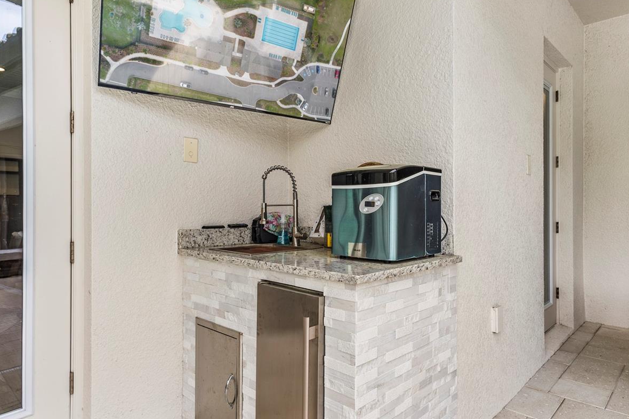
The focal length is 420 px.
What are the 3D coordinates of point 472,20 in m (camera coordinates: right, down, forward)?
(0.75, -0.90, 1.97)

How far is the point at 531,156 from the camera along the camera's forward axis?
2645 mm

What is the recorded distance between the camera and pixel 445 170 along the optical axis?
1864mm

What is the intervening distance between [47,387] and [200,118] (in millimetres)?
1387

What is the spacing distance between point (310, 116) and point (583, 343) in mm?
2791

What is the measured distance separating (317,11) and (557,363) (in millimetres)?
2718

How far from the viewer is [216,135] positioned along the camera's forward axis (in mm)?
2236

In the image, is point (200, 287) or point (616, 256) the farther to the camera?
point (616, 256)

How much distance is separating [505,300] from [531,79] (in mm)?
1410

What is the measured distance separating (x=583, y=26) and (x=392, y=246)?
354 centimetres

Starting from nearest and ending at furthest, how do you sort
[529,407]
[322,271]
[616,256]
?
1. [322,271]
2. [529,407]
3. [616,256]

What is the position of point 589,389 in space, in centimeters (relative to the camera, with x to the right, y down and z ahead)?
(161, 105, 245)

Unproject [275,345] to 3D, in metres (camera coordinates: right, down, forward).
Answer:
(-0.15, 0.52, 1.61)

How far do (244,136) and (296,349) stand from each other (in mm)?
1295

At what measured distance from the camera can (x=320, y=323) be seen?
4.86ft

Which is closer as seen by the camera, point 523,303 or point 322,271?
point 322,271

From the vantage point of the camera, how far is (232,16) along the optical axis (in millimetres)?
1850

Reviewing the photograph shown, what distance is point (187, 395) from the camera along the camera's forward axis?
2.11 metres

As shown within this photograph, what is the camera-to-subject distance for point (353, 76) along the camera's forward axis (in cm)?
224

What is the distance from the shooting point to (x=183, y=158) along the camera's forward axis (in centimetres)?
210

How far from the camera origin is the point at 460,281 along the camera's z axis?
191cm

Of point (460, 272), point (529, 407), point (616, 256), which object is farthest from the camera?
point (616, 256)

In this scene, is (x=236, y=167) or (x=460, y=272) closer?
(x=460, y=272)
